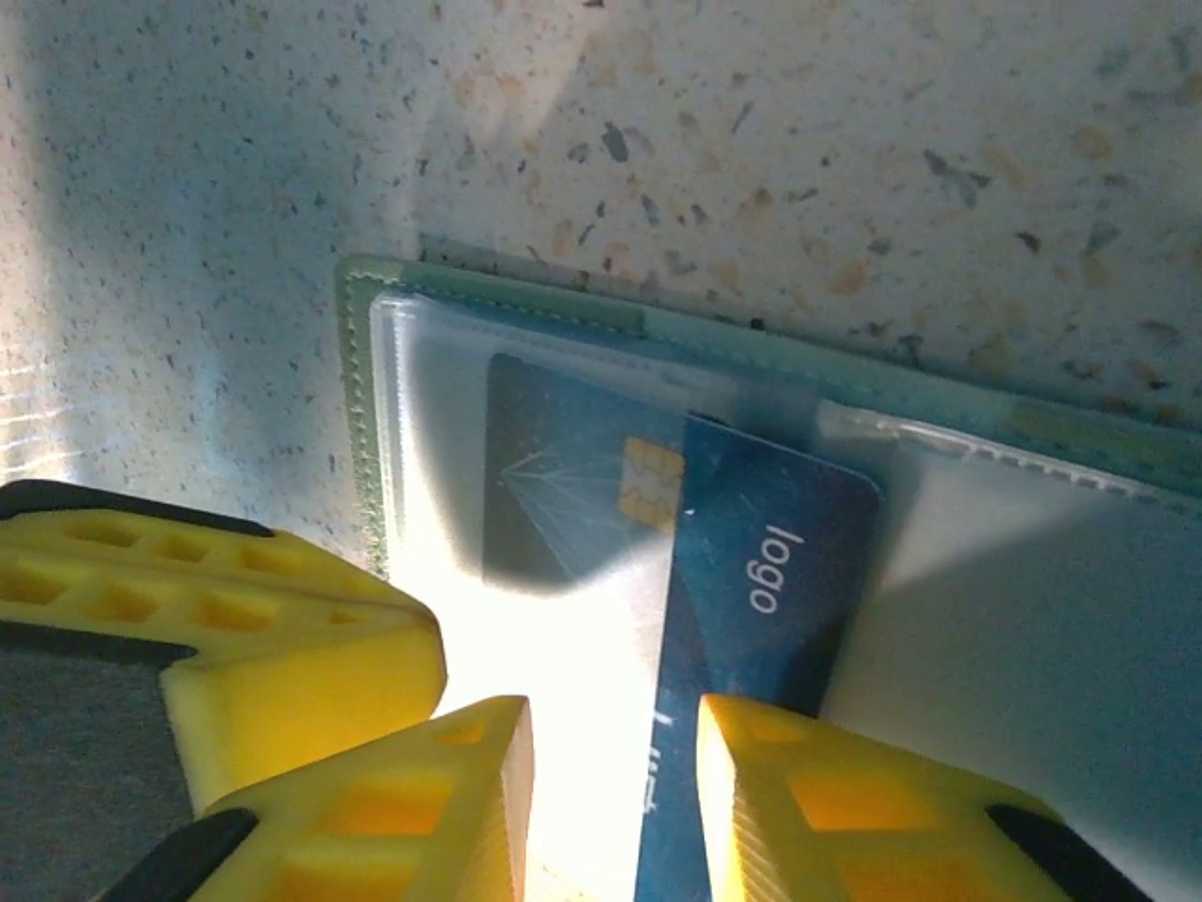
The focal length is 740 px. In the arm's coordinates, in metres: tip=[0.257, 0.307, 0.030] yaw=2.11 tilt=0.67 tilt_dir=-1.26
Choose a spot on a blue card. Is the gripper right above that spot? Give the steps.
Blue card: at (770, 564)
Where the gripper would land: (662, 690)
Offset right in the image ≈ 0.014 m
Offset up in the image ≈ 0.023 m
Image right, in the arm's axes = (cos(yaw), sin(yaw)) = (cos(2.11), sin(2.11)) = (-0.513, 0.858)
Image up, in the arm's axes = (-sin(yaw), cos(yaw)) = (-0.858, -0.513)
Move = offset right × image right + offset up × image up = 0.014 × (-0.513, 0.858) + 0.023 × (-0.858, -0.513) = (-0.027, 0.000) m
New position = tip + move = (0.257, 0.307) + (-0.027, 0.000) = (0.230, 0.307) m
Distance to move = √((-0.027)² + 0.000²) = 0.027 m
Lined up (within 0.02 m)? 0.027 ≥ 0.02, so no
